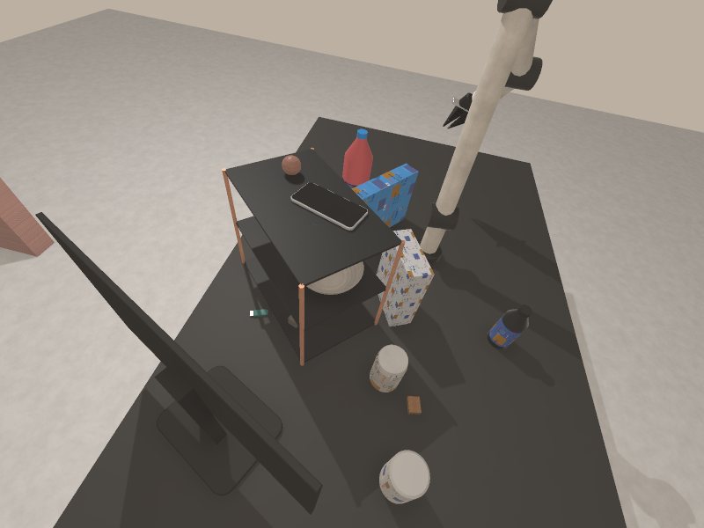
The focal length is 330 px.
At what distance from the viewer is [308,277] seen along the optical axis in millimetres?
564

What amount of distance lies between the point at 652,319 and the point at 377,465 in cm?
234.2

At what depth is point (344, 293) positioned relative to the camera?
2.443 feet

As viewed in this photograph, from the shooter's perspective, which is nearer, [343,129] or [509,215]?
[509,215]

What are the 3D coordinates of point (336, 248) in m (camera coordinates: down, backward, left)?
(-0.029, -0.616, 0.029)

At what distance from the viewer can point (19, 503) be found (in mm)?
1183

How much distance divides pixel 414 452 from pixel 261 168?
2.198 ft

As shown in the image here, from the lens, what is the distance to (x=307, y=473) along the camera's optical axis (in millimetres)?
287

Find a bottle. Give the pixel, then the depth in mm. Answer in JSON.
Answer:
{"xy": [509, 326], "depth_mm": 811}

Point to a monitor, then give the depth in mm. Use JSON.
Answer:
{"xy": [178, 427], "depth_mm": 670}

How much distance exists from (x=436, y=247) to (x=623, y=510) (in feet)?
4.788

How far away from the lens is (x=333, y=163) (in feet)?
4.486

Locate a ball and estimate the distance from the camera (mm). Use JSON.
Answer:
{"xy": [291, 165], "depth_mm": 715}

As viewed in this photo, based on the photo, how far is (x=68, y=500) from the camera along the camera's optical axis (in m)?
1.204

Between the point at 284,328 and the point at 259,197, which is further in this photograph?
the point at 284,328

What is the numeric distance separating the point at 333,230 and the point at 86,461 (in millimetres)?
1463

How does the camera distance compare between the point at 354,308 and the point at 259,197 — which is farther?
the point at 354,308

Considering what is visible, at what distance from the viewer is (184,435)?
26.08 inches

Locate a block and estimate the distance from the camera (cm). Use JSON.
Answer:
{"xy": [414, 405], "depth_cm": 74.9}

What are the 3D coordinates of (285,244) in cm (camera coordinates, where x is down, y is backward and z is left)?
(-3.7, -60.8, 12.4)

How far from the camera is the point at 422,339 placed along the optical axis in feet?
2.881
